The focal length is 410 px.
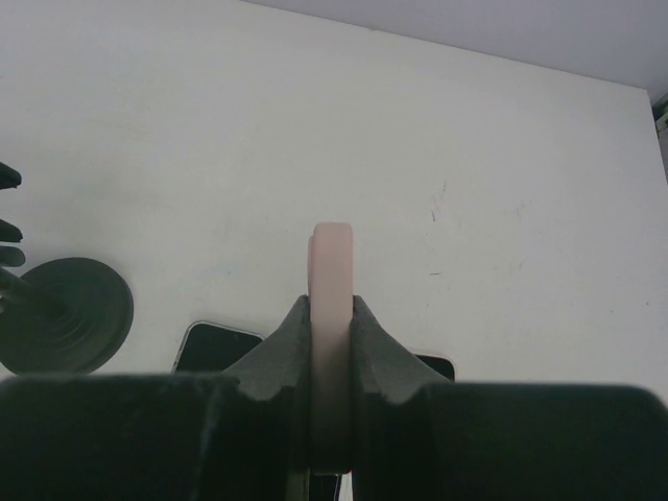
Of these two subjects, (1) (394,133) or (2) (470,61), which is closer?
(1) (394,133)

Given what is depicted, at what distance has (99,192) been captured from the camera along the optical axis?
42.1 centimetres

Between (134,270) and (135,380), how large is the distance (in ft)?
1.295

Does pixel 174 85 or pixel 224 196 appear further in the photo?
pixel 174 85

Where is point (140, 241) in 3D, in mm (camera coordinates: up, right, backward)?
(14, -193, -402)

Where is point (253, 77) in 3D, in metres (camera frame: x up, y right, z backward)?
(0.225, -0.103, -0.511)

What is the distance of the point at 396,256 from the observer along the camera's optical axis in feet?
1.388

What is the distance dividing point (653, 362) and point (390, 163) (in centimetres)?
34.0

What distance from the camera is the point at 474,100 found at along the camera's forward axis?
0.534 meters

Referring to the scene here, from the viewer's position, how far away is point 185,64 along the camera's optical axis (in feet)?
1.673

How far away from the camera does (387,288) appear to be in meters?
0.407

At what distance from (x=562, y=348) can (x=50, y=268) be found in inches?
19.46

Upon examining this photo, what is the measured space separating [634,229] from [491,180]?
17.5 centimetres

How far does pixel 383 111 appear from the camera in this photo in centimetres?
50.9

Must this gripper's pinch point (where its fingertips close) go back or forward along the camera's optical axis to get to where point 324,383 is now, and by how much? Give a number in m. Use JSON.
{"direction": "back", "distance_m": 0.038}

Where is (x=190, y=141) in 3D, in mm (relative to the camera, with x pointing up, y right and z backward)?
(130, -164, -459)

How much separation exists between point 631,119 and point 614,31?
0.116m

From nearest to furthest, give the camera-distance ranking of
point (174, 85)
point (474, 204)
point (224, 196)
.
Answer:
point (224, 196) → point (474, 204) → point (174, 85)

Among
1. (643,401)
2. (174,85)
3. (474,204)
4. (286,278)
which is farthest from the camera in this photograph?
(174,85)

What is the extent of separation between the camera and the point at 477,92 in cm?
54.1

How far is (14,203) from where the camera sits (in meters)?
0.406

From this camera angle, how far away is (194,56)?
0.517m

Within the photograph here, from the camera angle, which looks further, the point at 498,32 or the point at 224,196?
the point at 498,32

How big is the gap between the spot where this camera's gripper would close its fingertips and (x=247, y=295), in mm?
254

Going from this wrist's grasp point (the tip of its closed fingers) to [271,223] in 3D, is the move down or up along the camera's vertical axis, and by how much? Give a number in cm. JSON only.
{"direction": "up", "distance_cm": 5.1}

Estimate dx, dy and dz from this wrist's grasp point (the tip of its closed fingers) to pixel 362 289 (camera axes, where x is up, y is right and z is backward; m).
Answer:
(-0.016, 0.029, -0.254)

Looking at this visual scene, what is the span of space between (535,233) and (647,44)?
0.321 metres
